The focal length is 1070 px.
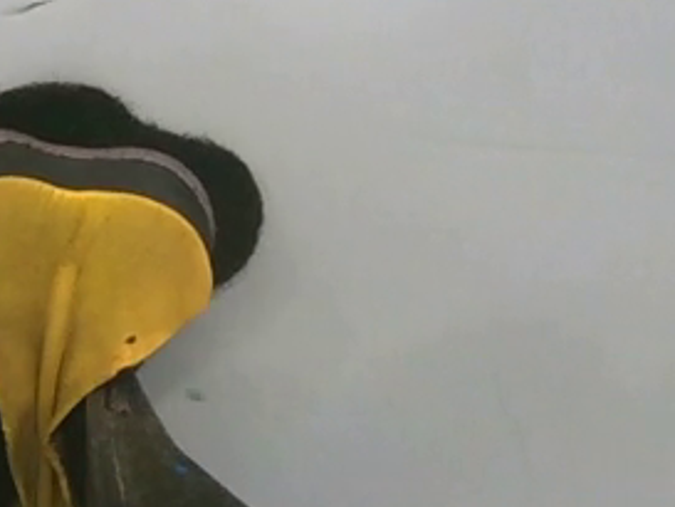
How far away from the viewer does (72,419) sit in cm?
11.8

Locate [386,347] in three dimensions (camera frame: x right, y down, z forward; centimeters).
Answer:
(0.5, 1.1, 13.7)

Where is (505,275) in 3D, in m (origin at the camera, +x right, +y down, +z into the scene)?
(0.018, 0.003, 0.132)

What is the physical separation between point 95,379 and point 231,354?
28mm

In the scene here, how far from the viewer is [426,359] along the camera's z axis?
13.7 cm

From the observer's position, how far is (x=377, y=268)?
5.18 inches

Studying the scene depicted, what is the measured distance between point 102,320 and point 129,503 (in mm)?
32

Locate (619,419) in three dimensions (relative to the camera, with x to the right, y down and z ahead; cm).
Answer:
(3.2, 2.0, 14.1)

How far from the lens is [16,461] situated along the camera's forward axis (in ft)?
0.380

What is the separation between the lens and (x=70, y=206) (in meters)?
0.114

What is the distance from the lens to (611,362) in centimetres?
13.7

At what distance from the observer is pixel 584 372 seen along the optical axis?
138mm

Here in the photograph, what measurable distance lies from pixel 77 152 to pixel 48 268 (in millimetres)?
16

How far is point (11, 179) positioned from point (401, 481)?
0.067m

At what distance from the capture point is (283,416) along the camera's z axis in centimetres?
14.5

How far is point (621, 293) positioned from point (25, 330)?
0.221ft

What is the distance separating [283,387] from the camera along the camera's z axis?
0.142 metres
